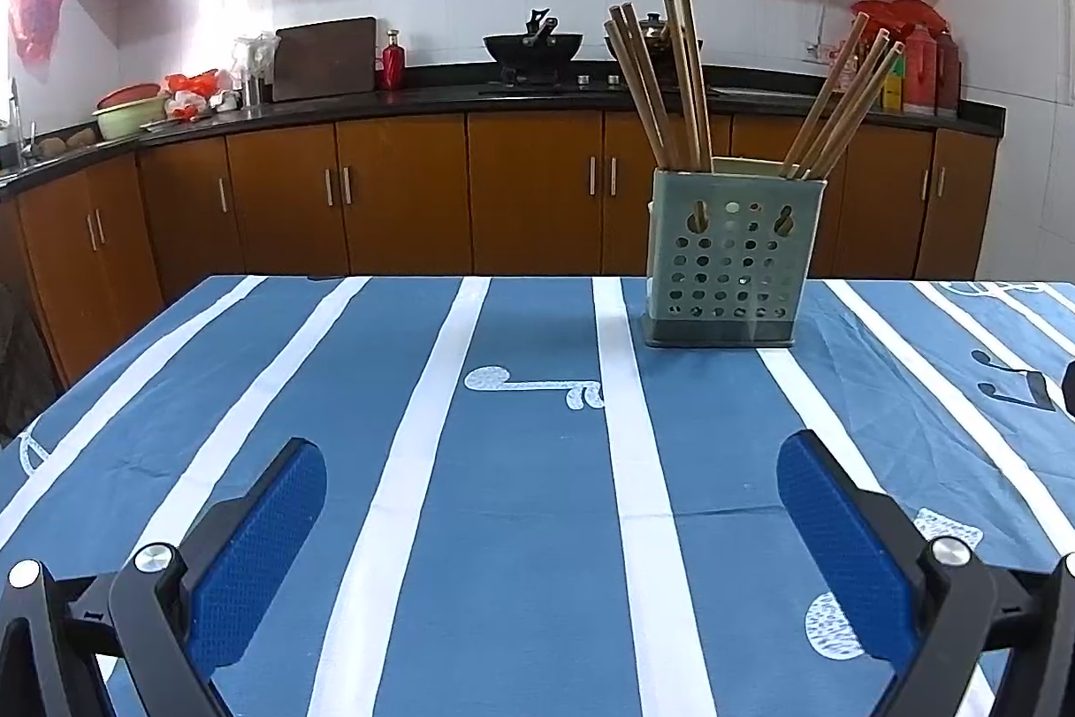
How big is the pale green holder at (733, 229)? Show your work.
True span ≈ 15.4 cm
Edge pixels: (729, 345), (739, 158)
Apparent span = √((739 - 729)² + (345 - 158)²) = 187 px
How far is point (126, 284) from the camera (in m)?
1.352
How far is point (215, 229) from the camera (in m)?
1.497
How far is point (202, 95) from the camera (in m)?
1.737
